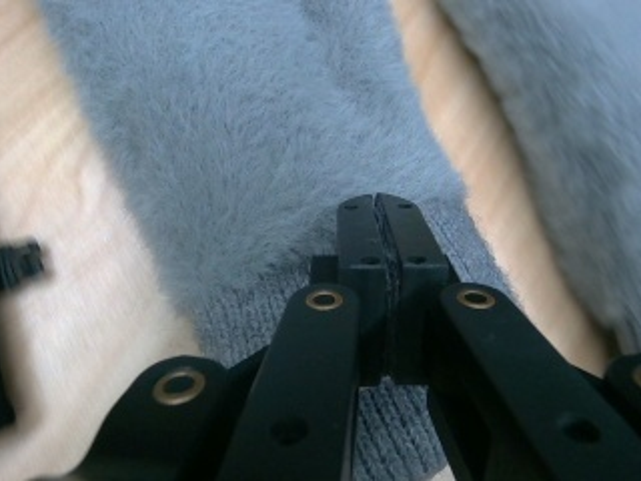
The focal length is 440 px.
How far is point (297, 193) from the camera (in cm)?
11.8
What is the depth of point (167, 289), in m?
0.119
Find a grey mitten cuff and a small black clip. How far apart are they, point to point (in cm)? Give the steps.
Grey mitten cuff: at (619, 75), depth ≈ 13.0 cm
Small black clip: at (13, 263), depth ≈ 11.6 cm
Offset in the image plane ≈ 18.1 cm
Depth offset = 13.0 - 11.6 = 1.4 cm
Distance = √(offset in the image plane² + depth offset²) = √(18.1² + 1.4²) = 18.2 cm
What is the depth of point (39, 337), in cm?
11.5
